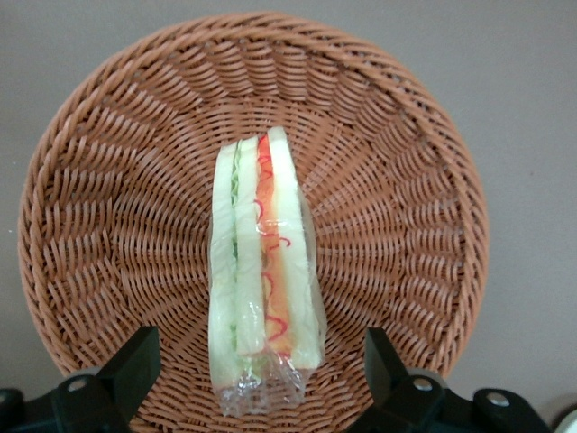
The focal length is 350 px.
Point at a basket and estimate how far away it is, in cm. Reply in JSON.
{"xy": [91, 225], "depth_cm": 24.6}
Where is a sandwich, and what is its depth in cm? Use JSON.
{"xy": [263, 280], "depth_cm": 16.4}
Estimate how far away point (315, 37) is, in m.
0.199
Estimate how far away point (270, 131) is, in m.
0.220
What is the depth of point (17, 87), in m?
0.256
